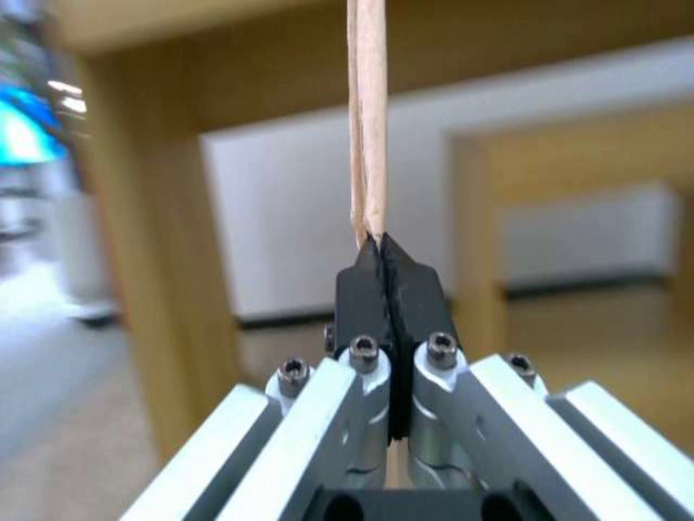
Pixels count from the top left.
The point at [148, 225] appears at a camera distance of 679 mm.
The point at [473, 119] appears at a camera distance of 1127 mm.
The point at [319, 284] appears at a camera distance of 1306 mm.
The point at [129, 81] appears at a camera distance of 651 mm.
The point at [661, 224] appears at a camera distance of 1109 mm.
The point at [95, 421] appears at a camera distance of 1100 mm.
